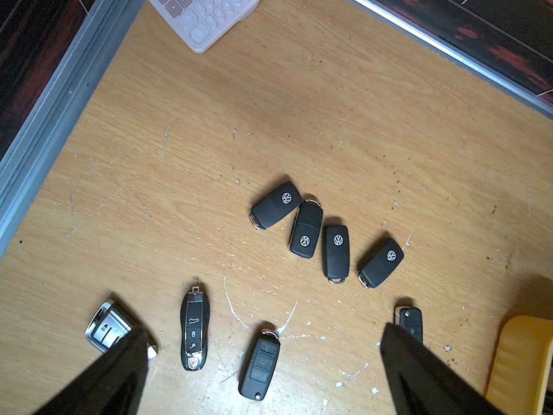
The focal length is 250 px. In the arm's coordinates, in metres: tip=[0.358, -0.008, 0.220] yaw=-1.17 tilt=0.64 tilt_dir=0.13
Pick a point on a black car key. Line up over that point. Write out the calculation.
Black car key: pixel (254, 386)
Going straight down, the gripper lands at: (227, 267)
Gap right in the image ≈ 0.029 m
Gap up in the image ≈ -0.119 m
Image right, in the arm's axes = (cos(yaw), sin(yaw)) = (cos(-1.17), sin(-1.17)) = (0.390, -0.921)
Image up, in the arm's axes = (-sin(yaw), cos(yaw)) = (0.921, 0.390)
Move = gap right × image right + gap up × image up = 0.029 × (0.390, -0.921) + (-0.119) × (0.921, 0.390) = (-0.098, -0.073) m
New position = tip + move = (0.358, -0.008) + (-0.098, -0.073) = (0.260, -0.081) m
Length of the move = √((-0.098)² + (-0.073)²) = 0.122 m
Already lined up (within 0.02 m)? 0.122 ≥ 0.02, so no
